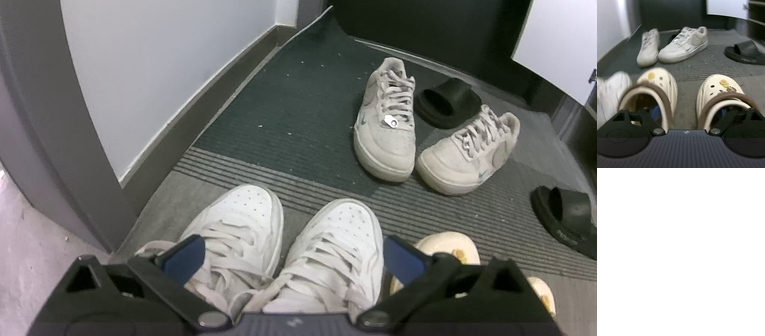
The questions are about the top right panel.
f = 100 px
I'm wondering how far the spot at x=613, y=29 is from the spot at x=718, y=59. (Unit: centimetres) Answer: About 73.9 cm.
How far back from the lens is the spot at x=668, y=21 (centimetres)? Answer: Depth: 77.2 cm.
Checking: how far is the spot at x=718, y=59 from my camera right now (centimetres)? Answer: That's 40.1 cm.
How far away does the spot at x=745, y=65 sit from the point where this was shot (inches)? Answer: I'd estimate 13.8 in.
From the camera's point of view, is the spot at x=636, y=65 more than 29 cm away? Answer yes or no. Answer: yes
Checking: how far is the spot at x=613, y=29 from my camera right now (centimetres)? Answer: It's 50.8 cm away.
